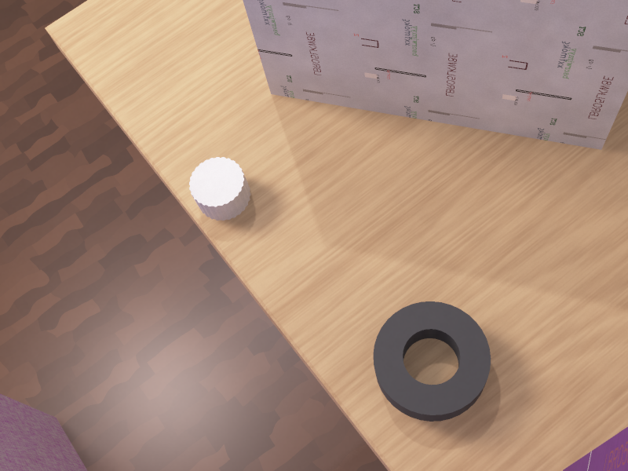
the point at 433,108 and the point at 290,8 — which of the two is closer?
the point at 290,8

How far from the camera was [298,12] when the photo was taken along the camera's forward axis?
0.438 meters

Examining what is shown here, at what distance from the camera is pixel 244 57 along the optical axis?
54.6 cm

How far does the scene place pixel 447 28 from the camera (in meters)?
0.416

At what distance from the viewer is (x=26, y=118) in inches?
52.87

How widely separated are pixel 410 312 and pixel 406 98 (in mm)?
144

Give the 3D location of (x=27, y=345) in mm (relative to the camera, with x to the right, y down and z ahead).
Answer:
(-444, 170, 1165)

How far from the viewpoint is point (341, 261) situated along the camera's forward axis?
0.472 metres

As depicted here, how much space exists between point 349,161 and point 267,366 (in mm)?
658

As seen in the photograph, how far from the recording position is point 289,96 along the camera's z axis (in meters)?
0.525

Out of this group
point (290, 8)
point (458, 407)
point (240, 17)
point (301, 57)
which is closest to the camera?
point (458, 407)

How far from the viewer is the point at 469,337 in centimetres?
42.4

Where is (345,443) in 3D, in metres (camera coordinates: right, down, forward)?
(0.043, 0.290, 1.047)

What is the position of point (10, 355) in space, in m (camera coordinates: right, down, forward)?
(-0.469, 0.185, 1.162)

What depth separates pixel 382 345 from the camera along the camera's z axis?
16.86 inches

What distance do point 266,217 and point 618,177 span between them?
22.5 centimetres

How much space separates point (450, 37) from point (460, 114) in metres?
0.076

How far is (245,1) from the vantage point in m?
0.442

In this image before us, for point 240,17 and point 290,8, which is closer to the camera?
point 290,8

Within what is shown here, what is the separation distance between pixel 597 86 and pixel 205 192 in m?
0.243

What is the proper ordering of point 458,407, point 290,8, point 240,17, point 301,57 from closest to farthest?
point 458,407
point 290,8
point 301,57
point 240,17

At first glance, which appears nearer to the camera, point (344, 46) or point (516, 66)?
point (516, 66)

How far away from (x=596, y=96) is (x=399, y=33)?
0.120m
